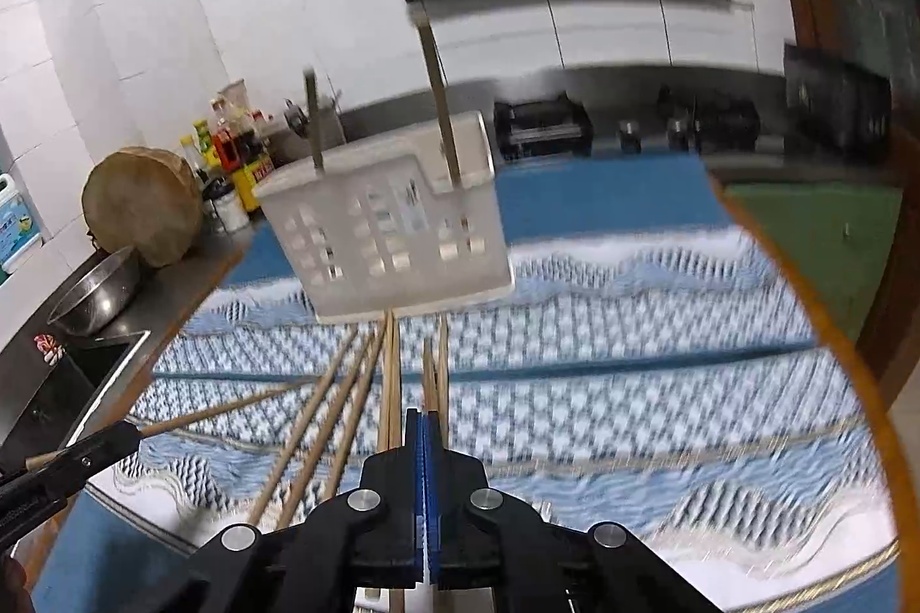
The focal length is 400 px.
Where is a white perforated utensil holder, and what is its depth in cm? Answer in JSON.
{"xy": [375, 233], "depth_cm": 30.8}
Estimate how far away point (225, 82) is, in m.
0.997
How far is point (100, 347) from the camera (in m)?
0.588
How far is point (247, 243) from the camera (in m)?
0.716
